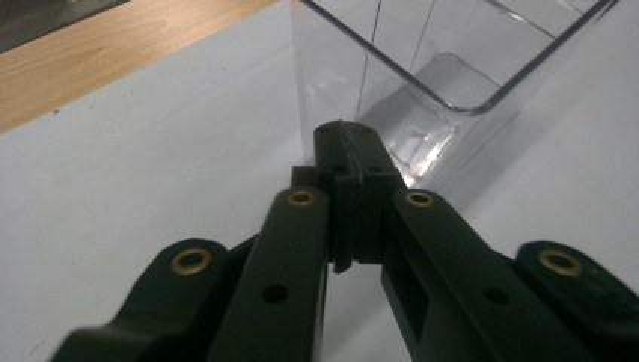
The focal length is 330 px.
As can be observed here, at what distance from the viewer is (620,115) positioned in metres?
0.19

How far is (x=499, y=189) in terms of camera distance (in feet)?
0.55

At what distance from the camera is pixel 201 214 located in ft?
0.53

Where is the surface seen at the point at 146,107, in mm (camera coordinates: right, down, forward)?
(-100, -42, 190)

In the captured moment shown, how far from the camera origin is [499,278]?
57 mm

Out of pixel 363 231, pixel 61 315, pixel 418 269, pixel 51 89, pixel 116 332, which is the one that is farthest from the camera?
pixel 51 89

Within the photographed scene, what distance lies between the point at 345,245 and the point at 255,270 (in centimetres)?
3.8

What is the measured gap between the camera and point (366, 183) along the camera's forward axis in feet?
0.28

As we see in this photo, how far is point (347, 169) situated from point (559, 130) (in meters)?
0.16

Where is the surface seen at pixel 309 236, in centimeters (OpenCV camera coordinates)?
(-0.2, 1.2, 6.8)

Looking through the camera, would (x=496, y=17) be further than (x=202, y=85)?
Yes

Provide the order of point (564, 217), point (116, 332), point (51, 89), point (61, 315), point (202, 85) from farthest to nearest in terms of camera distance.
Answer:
1. point (51, 89)
2. point (202, 85)
3. point (564, 217)
4. point (61, 315)
5. point (116, 332)

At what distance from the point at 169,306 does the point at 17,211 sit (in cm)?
16.4

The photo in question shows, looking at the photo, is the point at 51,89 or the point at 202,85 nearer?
the point at 202,85

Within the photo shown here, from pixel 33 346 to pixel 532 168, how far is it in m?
0.25

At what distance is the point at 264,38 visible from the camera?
215mm

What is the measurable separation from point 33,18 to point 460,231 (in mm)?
1538

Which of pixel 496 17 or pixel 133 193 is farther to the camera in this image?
pixel 496 17

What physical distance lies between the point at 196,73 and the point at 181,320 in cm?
18.3

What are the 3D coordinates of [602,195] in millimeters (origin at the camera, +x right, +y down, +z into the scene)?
(145, 8, 165)

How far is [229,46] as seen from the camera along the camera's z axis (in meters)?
0.21

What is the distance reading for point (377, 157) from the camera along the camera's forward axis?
9.6cm

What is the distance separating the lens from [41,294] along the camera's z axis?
0.14 metres
